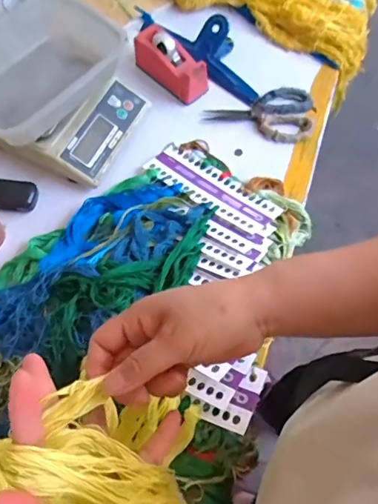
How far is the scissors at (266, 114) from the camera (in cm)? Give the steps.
Edge pixels: (203, 111), (314, 110)
True size parallel to the image plane: about 20.5 cm
Size in the image = sqrt((314 - 203)^2 + (111 - 110)^2) = 111 px
Focal length: about 460 px
Depth = focal length * true size / size in the image = 460 * 20.5 / 111 = 85.0 cm
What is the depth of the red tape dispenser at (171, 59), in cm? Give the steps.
Edge pixels: (136, 36), (206, 92)
True size parallel to the image plane: about 16.8 cm
Size in the image = sqrt((206 - 136)^2 + (92 - 36)^2) = 90 px
Depth = focal length * true size / size in the image = 460 * 16.8 / 90 = 85.9 cm
